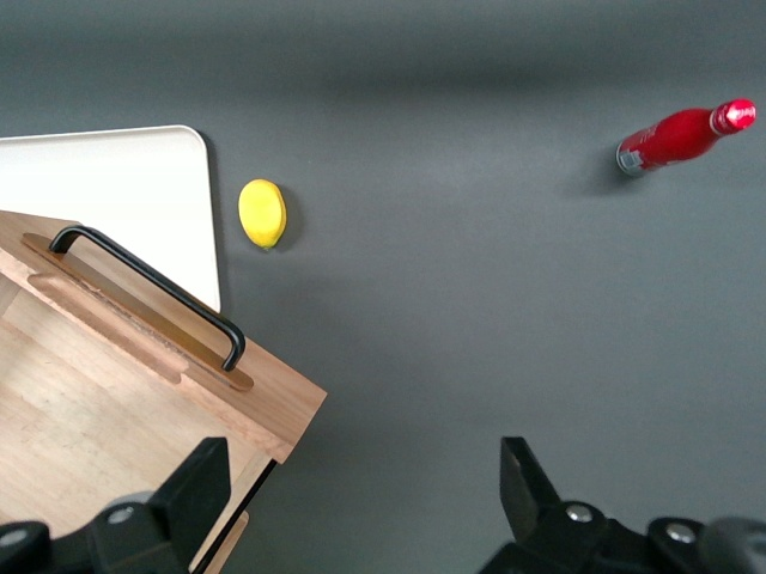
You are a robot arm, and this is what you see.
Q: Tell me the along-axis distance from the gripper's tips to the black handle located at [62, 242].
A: 15.5 cm
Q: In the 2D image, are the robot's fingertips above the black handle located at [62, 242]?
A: no
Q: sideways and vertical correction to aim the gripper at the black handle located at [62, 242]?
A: left by 20.7 cm / up by 6.4 cm
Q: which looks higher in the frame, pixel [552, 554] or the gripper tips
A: the gripper tips
